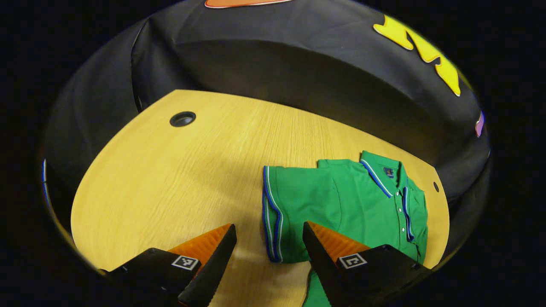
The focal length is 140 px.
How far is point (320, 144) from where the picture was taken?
26.8 cm

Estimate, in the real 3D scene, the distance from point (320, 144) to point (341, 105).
14.0 cm

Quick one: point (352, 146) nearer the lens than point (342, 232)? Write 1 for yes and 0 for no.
0

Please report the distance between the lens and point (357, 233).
14.9 cm

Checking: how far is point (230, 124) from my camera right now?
25.9 cm

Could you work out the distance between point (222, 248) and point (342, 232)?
16.5 cm

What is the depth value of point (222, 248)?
8.2 cm

